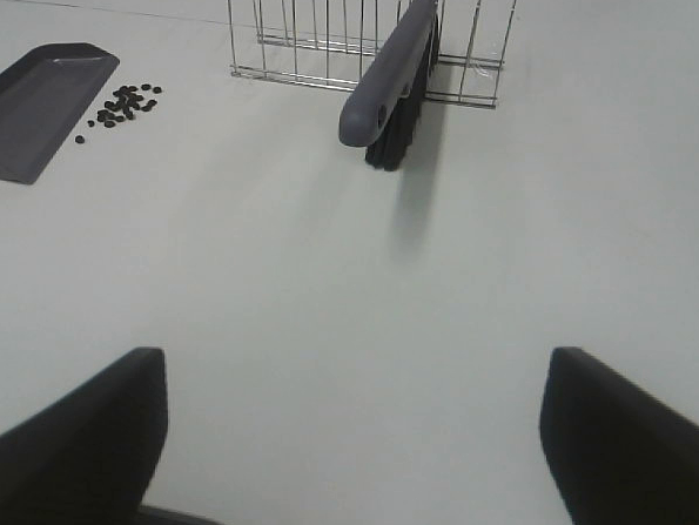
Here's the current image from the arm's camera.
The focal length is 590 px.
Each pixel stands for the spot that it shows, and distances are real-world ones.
- How much is the distance from the point at (696,469) to the point at (109,107)? Tell me briefly.
- About 64.3 centimetres apart.
- Find the depth of the point at (109,107). Tell me briefly.
- 61.5 centimetres from the camera.
- Estimate the camera's range to the point at (696,469). Tell me briefly.
- It's about 7.6 centimetres away.
- The point at (656,147) or the point at (222,268), which one's closer? Tell me briefly.
- The point at (222,268) is closer to the camera.
